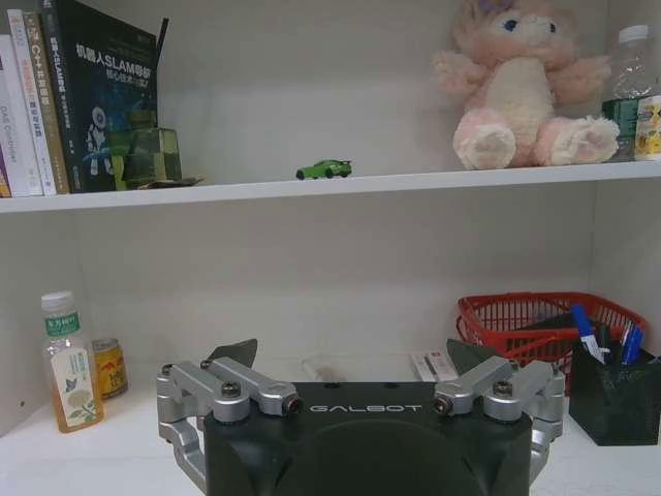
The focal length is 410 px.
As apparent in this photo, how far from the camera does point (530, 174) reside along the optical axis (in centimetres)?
48.1

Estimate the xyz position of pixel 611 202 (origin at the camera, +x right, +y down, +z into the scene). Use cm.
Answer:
(46.3, -8.7, 66.9)

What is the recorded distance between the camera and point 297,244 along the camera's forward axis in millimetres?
755

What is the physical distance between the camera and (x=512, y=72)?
57.5cm

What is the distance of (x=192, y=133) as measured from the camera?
2.384 feet

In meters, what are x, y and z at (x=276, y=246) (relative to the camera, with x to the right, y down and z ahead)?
(-0.104, -0.014, 0.758)

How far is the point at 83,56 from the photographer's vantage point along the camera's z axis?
1.843ft

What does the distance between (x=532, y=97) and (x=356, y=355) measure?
1.730 ft

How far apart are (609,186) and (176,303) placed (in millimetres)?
802

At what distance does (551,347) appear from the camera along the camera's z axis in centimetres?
58.3

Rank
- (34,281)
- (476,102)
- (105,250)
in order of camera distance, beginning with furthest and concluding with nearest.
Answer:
(105,250)
(34,281)
(476,102)

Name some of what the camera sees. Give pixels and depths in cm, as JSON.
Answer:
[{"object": "bottle", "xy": [68, 362], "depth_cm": 57.9}, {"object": "basket", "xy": [516, 316], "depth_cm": 75.2}]

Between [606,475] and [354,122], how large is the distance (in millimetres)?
606

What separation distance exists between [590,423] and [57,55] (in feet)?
2.766

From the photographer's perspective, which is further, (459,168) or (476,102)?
(459,168)

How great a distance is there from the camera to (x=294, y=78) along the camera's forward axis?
69.9 centimetres

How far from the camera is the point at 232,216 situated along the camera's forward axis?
0.751 meters

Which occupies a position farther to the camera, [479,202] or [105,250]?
[105,250]
